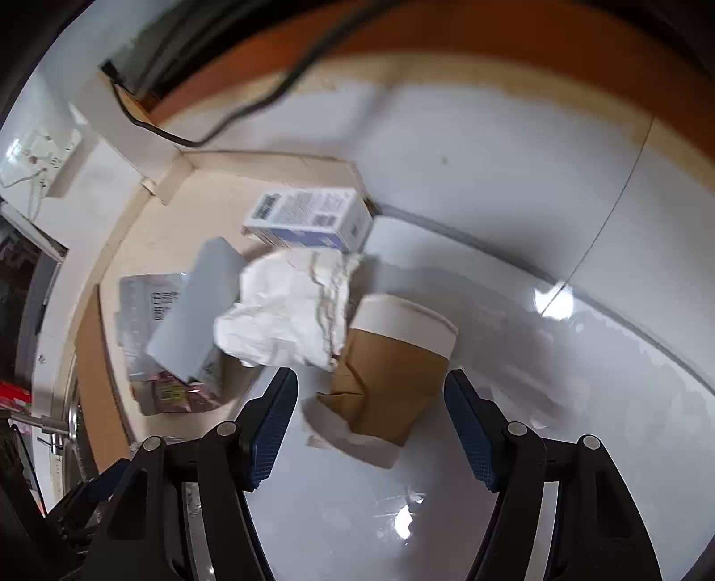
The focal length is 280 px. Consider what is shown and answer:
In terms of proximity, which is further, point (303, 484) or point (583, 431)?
point (303, 484)

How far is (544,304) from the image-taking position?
5.35 inches

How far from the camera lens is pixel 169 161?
12.50 inches

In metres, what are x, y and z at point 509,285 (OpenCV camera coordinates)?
(0.082, -0.013, 0.146)

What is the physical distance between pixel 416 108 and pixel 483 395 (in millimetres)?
140

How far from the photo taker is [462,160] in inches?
4.05

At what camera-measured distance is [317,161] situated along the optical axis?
0.166 m

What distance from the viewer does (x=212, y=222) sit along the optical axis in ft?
0.853

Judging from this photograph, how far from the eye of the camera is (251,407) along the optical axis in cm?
8.4

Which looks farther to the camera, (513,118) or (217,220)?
(217,220)

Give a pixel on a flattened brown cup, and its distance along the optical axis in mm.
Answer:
(393, 361), 110 mm

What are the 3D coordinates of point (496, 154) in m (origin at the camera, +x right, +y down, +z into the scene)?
(0.051, -0.061, 0.088)

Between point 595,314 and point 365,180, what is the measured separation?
0.540 feet

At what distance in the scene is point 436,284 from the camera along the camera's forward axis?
0.160 m

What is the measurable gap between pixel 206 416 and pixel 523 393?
215mm

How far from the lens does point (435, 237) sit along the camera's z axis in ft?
0.557

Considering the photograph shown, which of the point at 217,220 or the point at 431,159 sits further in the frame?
the point at 217,220

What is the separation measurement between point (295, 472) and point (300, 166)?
0.213m
